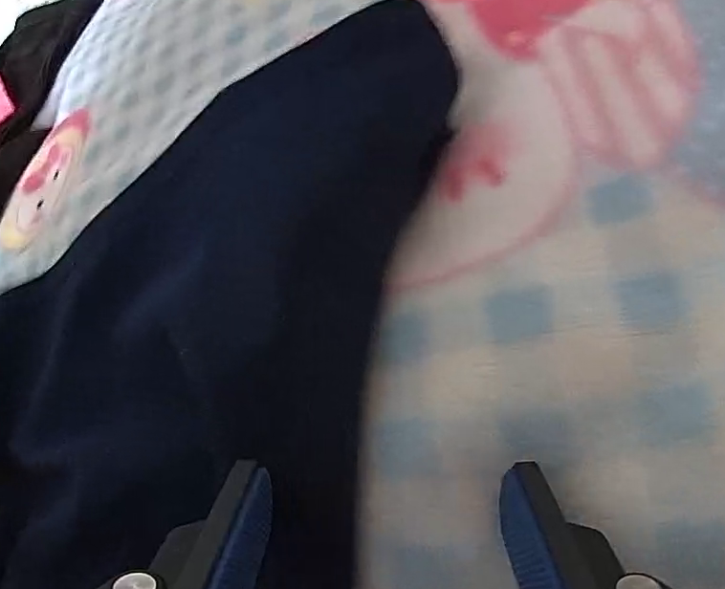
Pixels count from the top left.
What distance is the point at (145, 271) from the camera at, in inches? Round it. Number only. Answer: 8
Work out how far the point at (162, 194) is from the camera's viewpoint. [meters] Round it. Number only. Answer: 0.21
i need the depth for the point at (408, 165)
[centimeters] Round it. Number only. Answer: 17
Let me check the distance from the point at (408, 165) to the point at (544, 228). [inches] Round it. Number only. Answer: 2
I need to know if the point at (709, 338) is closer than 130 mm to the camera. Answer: Yes.
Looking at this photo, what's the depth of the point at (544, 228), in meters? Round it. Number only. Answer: 0.14
